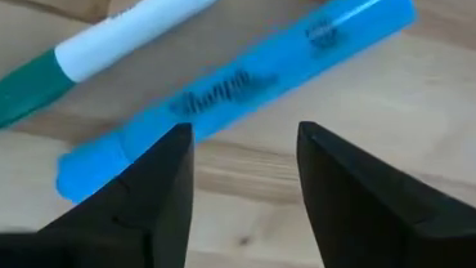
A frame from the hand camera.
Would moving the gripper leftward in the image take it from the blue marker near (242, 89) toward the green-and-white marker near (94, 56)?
yes
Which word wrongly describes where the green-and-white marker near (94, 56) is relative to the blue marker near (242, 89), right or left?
right
